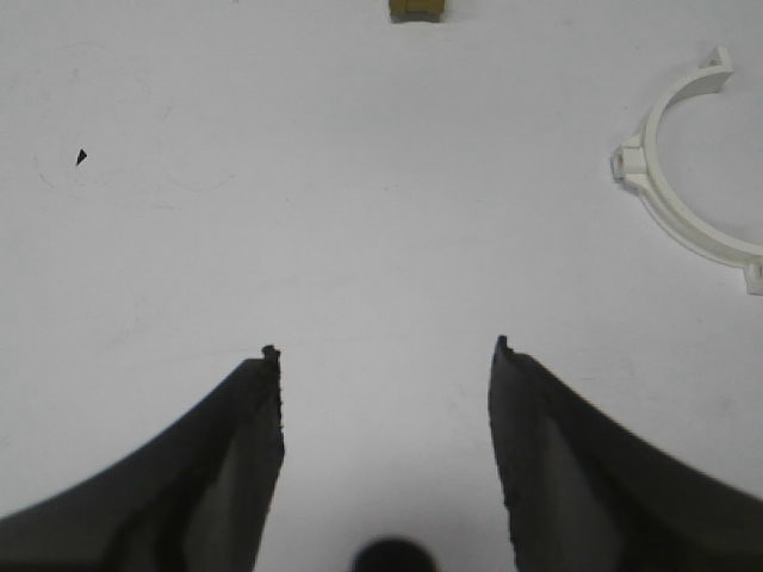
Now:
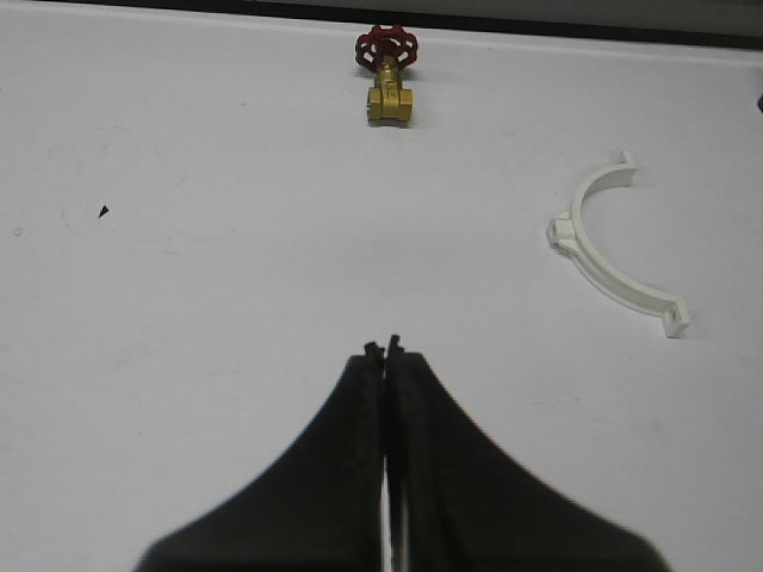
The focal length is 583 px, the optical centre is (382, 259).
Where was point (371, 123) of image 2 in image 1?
[394, 18]
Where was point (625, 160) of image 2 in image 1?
[718, 59]
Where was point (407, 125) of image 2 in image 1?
[440, 19]
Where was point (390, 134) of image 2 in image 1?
[419, 32]
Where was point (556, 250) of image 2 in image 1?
[620, 186]
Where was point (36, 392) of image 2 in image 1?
[30, 381]
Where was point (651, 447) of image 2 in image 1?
[718, 430]
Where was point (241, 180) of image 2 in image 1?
[238, 107]
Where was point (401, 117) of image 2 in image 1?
[431, 9]
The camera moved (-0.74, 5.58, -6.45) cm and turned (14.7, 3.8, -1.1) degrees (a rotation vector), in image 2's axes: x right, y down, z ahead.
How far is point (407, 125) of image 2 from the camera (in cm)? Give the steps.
Match in image 1: (440, 19)
Lens distortion: small
Without the rotation = (440, 19) rotated by (-14.7, -3.8, 1.1) degrees = (401, 182)
Shift in y = 182 − 125 = 57 px
Pixels from centre = 182 − 259 = -77 px
Depth = (focal length × move down − pixels from centre × move ahead) / shift = (583 × 5.58 − (-77) × (-6.45)) / 57 = (3253.14 − 496.65) / 57 = 2756.49 / 57 = 48.4 cm
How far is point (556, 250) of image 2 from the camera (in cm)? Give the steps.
Match in image 1: (620, 186)
Lens distortion: small
Without the rotation = (620, 186) rotated by (-14.7, -3.8, 1.1) degrees = (576, 341)
Shift in y = 341 − 250 = 91 px
Pixels from centre = 341 − 259 = 82 px
Depth = (focal length × move down − pixels from centre × move ahead) / shift = (583 × 5.58 − 82 × (-6.45)) / 91 = (3253.14 − (-528.9)) / 91 = 3782.04 / 91 = 41.6 cm
